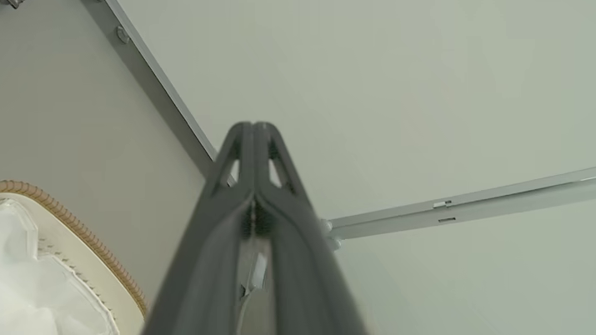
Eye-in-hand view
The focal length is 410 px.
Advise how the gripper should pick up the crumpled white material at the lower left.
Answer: Pinch a raised fold gently and lift it slowly, keeping the fingers clear of the rim so it doesn't snag.
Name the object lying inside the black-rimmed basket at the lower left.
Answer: The basket's rim is tan, not black; white crumpled material is inside.
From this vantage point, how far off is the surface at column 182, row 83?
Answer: 30.1 inches
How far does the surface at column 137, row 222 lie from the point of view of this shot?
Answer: 28.2 inches
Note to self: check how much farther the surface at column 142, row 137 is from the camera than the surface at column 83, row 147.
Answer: 5.6 inches
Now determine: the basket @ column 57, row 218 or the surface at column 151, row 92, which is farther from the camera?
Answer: the surface at column 151, row 92
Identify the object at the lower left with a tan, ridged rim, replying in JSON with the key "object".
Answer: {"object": "basket"}
